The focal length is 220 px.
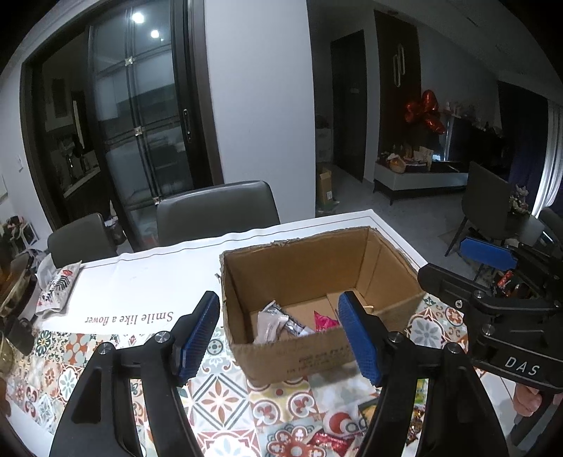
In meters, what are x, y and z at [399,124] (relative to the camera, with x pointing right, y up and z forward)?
(1.409, 1.336, 1.977)

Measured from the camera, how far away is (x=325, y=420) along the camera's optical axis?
8.57 inches

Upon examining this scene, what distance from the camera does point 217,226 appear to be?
62.7 centimetres

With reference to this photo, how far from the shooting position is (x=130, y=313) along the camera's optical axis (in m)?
0.382

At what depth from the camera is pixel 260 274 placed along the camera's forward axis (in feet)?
1.069

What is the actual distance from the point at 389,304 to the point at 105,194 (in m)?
2.793

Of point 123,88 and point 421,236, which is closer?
point 123,88

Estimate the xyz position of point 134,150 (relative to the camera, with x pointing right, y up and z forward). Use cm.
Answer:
(-94.1, 57.5, 109.5)

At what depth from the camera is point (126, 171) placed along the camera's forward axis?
115.6 cm

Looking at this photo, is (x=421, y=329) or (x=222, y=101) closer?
(x=421, y=329)

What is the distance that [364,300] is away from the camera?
14.78 inches

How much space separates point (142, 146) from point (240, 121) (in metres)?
0.662

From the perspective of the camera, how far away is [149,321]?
0.367 metres

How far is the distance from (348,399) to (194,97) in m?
1.438

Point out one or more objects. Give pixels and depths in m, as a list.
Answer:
- rough-edged brown cardboard box (317, 291): 0.381 m

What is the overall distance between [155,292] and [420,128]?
9.556 feet

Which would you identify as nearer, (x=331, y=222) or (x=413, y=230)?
(x=331, y=222)

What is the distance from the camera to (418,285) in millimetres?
223
